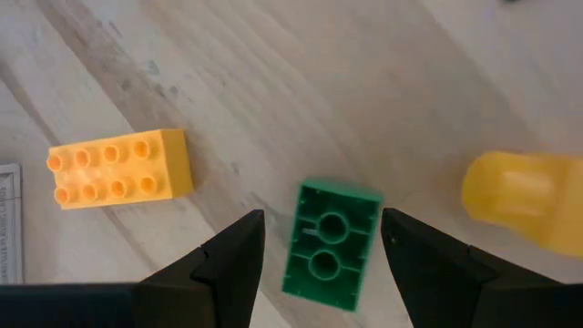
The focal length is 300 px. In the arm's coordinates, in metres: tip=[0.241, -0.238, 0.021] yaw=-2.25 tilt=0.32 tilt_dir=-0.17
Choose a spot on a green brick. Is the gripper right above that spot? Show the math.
Green brick: pixel (330, 245)
Where the gripper would land: (321, 215)
Offset right in the picture ≈ 0.003 m
Offset up in the picture ≈ -0.012 m
Picture right, in the arm's axes = (cos(yaw), sin(yaw)) = (cos(-2.25), sin(-2.25)) = (-0.628, -0.778)
Picture up, in the arm's axes = (-sin(yaw), cos(yaw)) = (0.778, -0.628)
Move = offset right × picture right + offset up × picture up = 0.003 × (-0.628, -0.778) + (-0.012) × (0.778, -0.628) = (-0.011, 0.005) m
Goal = tip + move = (0.241, -0.238) + (-0.011, 0.005) = (0.230, -0.233) m
Length of the move = √((-0.011)² + 0.005²) = 0.012 m
Lined up (within 0.02 m)? 0.012 < 0.02, so yes
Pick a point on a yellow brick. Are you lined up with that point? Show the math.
Yellow brick: pixel (120, 168)
Where the gripper would land: (321, 215)
Offset right in the picture ≈ -0.090 m
Offset up in the picture ≈ 0.017 m
Picture right, in the arm's axes = (cos(yaw), sin(yaw)) = (cos(-2.25), sin(-2.25)) = (-0.628, -0.778)
Picture up, in the arm's axes = (-sin(yaw), cos(yaw)) = (0.778, -0.628)
Move = offset right × picture right + offset up × picture up = -0.090 × (-0.628, -0.778) + 0.017 × (0.778, -0.628) = (0.070, 0.059) m
Goal = tip + move = (0.241, -0.238) + (0.070, 0.059) = (0.311, -0.179) m
Length of the move = √(0.070² + 0.059²) = 0.092 m
Lined up (within 0.02 m)? 0.092 ≥ 0.02, so no
